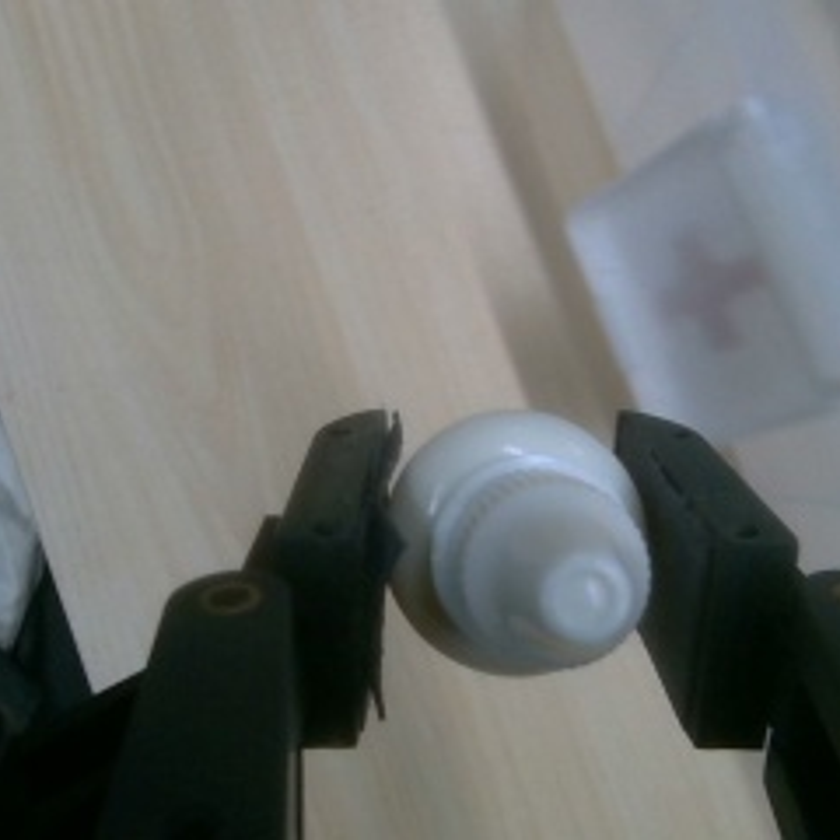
Determine whether the small white bottle is wider than 5 cm. (yes/no) no
I'd like the distance from the camera to the small white bottle. ~7.7 cm
